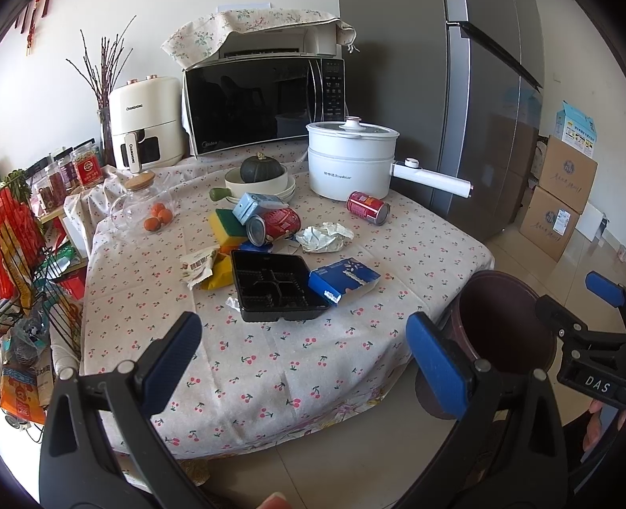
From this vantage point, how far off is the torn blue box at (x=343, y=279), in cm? Roughly 31.2 centimetres from the viewpoint.
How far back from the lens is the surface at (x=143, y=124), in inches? Roughly 19.0 inches.
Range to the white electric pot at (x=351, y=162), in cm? Around 49.9 centimetres.
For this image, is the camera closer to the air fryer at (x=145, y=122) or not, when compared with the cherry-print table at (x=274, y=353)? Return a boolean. false
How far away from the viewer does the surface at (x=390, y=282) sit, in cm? Estimated at 35.7 centimetres.
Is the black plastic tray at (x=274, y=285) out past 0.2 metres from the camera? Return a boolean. true
